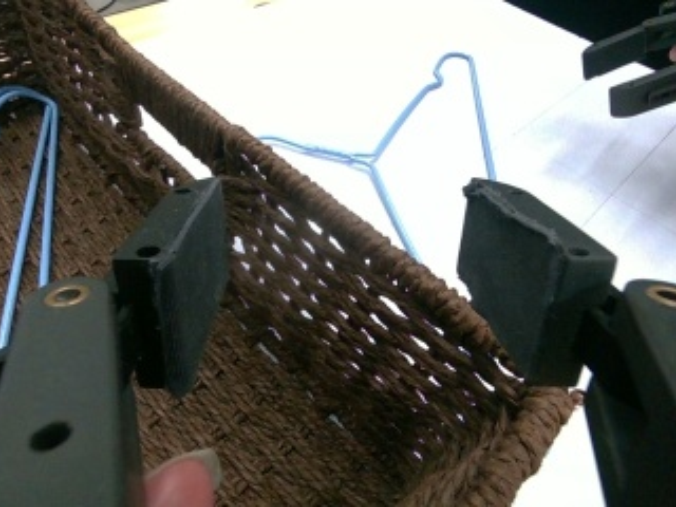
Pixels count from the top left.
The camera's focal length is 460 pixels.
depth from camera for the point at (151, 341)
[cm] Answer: 7.9
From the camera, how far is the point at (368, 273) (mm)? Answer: 159
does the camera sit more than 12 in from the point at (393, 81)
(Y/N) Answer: Y
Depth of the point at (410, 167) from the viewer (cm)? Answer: 35.9
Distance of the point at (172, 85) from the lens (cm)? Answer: 19.6
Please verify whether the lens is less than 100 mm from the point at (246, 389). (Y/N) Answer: N
